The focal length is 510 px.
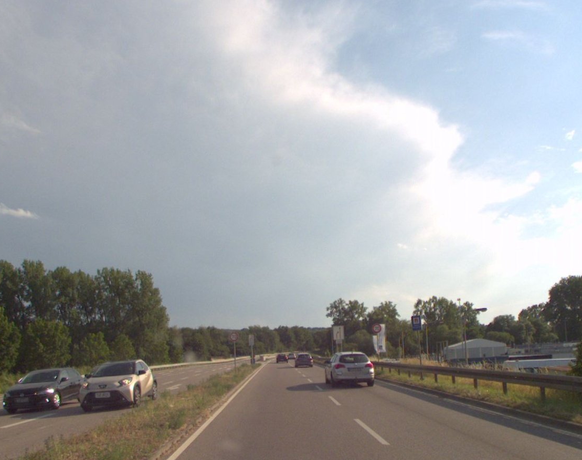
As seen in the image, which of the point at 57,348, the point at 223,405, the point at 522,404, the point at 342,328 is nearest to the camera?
the point at 522,404

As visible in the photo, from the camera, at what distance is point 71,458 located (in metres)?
6.31

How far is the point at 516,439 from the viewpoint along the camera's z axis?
25.9 ft

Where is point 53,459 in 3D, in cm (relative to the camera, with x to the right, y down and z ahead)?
(-341, 315, 662)

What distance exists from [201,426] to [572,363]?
38.4 ft

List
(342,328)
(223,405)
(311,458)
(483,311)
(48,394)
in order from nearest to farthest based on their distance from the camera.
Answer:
1. (311,458)
2. (223,405)
3. (48,394)
4. (483,311)
5. (342,328)

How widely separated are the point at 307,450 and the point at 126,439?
116 inches

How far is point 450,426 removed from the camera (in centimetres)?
948

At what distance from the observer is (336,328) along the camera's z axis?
191 ft

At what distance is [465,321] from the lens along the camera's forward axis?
33317 millimetres

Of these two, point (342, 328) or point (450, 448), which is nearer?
point (450, 448)

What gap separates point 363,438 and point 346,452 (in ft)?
4.35

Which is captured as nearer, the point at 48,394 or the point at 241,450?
the point at 241,450

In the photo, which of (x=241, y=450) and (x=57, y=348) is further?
(x=57, y=348)

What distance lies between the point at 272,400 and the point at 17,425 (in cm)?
742

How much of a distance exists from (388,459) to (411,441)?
56.7 inches

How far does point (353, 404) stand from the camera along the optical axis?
14.1 m

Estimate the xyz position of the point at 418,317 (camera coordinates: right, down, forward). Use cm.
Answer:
(542, 369, 2185)

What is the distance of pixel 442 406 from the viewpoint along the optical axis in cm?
1301

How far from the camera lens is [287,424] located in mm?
10275

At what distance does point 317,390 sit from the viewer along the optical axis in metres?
19.1

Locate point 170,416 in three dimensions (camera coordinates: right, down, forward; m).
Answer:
(-2.58, 3.83, 10.12)

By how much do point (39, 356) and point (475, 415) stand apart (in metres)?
67.5
